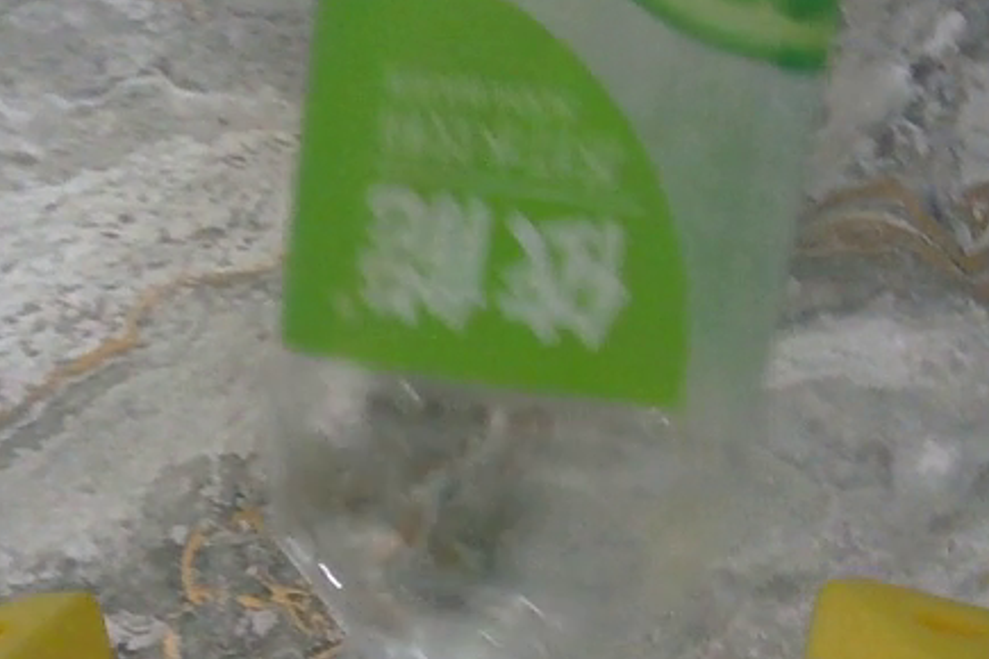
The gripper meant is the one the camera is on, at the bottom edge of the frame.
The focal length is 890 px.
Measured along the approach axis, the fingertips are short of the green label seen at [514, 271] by 1.2 centimeters.
